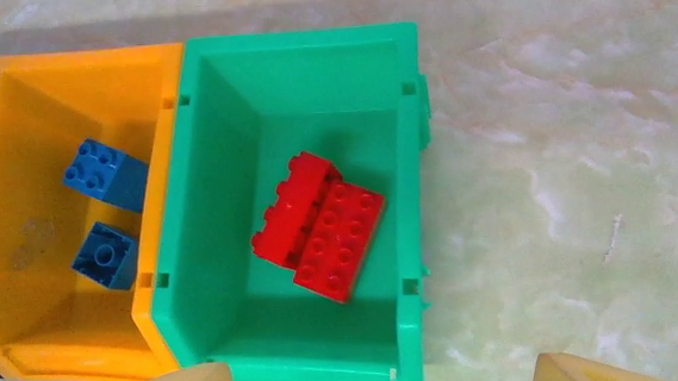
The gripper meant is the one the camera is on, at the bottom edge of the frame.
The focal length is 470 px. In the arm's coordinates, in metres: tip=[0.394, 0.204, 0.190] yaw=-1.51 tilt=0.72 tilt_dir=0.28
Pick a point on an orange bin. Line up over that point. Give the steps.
Orange bin: pixel (58, 328)
Spot straight below the gripper: (442, 343)
Error right in the image: about -0.236 m
Error up in the image: about 0.011 m
Image right, in the arm's axes = (cos(yaw), sin(yaw)) = (cos(-1.51), sin(-1.51)) = (0.061, -0.998)
Image up, in the arm's axes = (-sin(yaw), cos(yaw)) = (0.998, 0.061)
Move = error right * image right + error up * image up = -0.236 * (0.061, -0.998) + 0.011 * (0.998, 0.061) = (-0.003, 0.236) m
Goal = tip + move = (0.394, 0.204) + (-0.003, 0.236) = (0.391, 0.440) m
Length of the move = sqrt((-0.003)^2 + 0.236^2) = 0.236 m
Lined up to begin with (within 0.02 m)? 0.236 >= 0.02, so no
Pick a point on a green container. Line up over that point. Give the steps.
Green container: pixel (340, 95)
Spot straight below the gripper: (442, 343)
Error right in the image: about -0.049 m
Error up in the image: about 0.142 m
Image right, in the arm's axes = (cos(yaw), sin(yaw)) = (cos(-1.51), sin(-1.51)) = (0.061, -0.998)
Image up, in the arm's axes = (-sin(yaw), cos(yaw)) = (0.998, 0.061)
Move = error right * image right + error up * image up = -0.049 * (0.061, -0.998) + 0.142 * (0.998, 0.061) = (0.139, 0.058) m
Goal = tip + move = (0.394, 0.204) + (0.139, 0.058) = (0.533, 0.262) m
Length of the move = sqrt(0.139^2 + 0.058^2) = 0.151 m
Lined up to begin with (within 0.02 m)? 0.151 >= 0.02, so no
